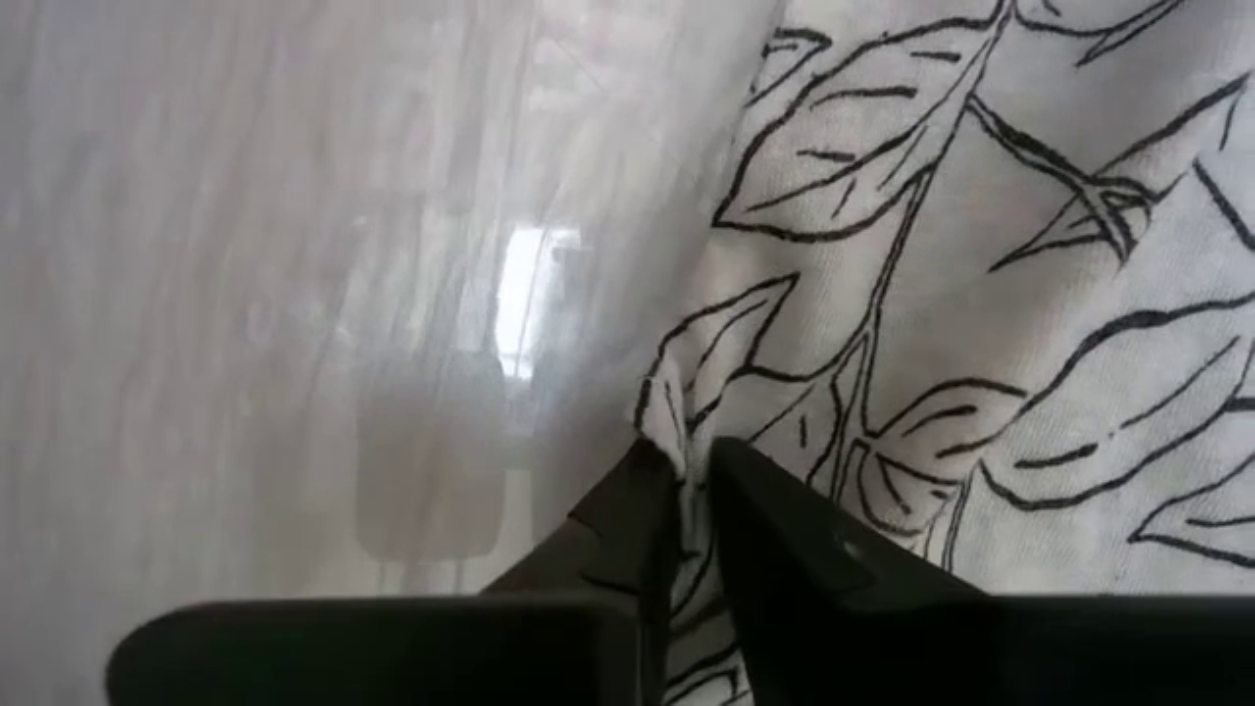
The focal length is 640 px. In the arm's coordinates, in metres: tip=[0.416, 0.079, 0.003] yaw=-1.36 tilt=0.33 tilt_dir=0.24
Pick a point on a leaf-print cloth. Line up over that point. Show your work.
Leaf-print cloth: pixel (965, 330)
Going straight down, the gripper lands at: (691, 468)
Gap right in the image ~ 0.047 m
Gap up in the image ~ 0.024 m
Image right, in the arm's axes = (cos(yaw), sin(yaw)) = (cos(-1.36), sin(-1.36)) = (0.209, -0.978)
Image up, in the arm's axes = (-sin(yaw), cos(yaw)) = (0.978, 0.209)
Move = gap right * image right + gap up * image up = 0.047 * (0.209, -0.978) + 0.024 * (0.978, 0.209) = (0.033, -0.041) m
Goal = tip + move = (0.416, 0.079) + (0.033, -0.041) = (0.449, 0.038) m
Distance to move = sqrt(0.033**2 + (-0.041)**2) = 0.053 m
Lined up already (within 0.02 m)? 0.053 >= 0.02, so no
